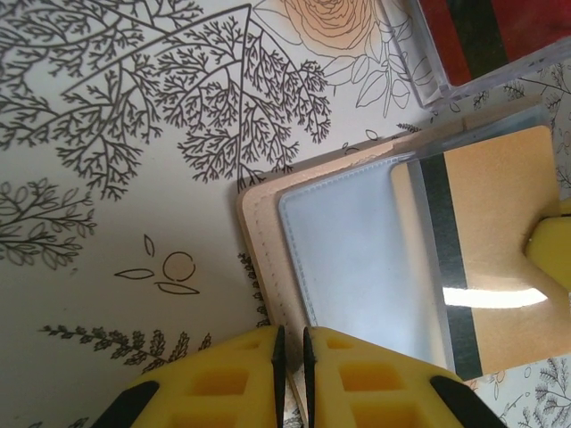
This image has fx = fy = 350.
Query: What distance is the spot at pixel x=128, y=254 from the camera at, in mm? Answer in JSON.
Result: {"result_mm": 76}
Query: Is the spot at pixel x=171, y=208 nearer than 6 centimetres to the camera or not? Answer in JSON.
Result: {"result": false}
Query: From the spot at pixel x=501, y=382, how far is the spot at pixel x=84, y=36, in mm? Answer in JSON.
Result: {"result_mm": 209}
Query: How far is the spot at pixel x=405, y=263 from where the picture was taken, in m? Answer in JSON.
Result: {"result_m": 0.114}
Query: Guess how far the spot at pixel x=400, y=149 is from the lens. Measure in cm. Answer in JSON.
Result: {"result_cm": 11.6}
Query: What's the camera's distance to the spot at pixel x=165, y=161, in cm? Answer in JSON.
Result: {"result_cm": 7.9}
